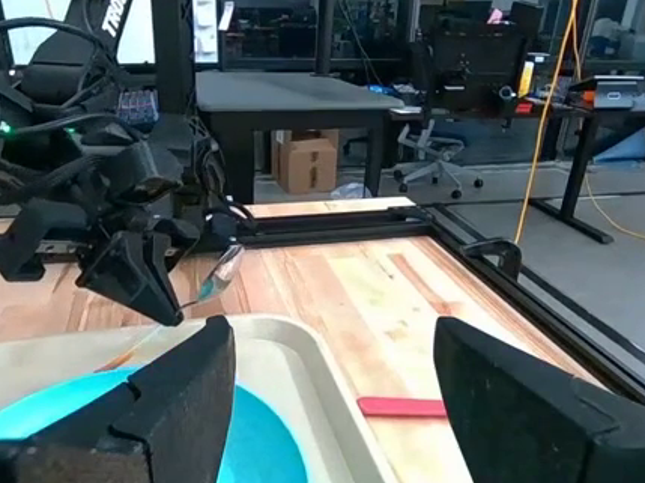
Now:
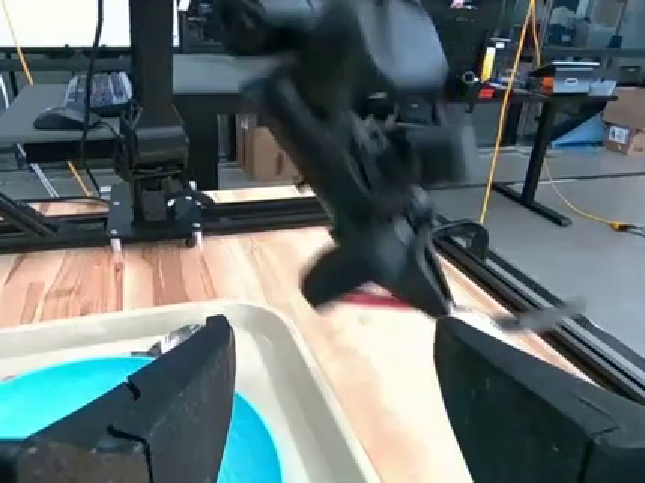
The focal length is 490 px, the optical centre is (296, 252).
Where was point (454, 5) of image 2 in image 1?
[492, 20]
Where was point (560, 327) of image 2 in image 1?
[588, 345]
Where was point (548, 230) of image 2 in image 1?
[588, 248]
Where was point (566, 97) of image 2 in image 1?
[608, 111]
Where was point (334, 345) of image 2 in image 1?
[364, 359]
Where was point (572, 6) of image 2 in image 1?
[616, 18]
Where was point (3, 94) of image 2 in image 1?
hidden
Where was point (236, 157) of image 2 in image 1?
[271, 170]
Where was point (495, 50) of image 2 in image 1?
[534, 64]
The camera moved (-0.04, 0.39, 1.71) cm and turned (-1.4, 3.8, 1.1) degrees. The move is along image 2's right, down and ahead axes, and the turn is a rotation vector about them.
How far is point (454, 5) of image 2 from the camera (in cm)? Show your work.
Match in image 1: (492, 20)
Lens distortion: small
With the camera's turn undone = (492, 20) rotated by (1.4, -3.8, -1.1) degrees = (453, 7)
Disparity in y = 7 - 5 = 2 px, too small to triangulate
Estimated depth ~ 223.8 cm
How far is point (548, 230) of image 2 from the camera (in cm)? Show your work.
Match in image 1: (588, 248)
Lens distortion: small
With the camera's turn undone = (588, 248) rotated by (1.4, -3.8, -1.1) degrees = (546, 231)
Disparity in x = 546 - 548 = -2 px, too small to triangulate
Estimated depth ~ 292.1 cm
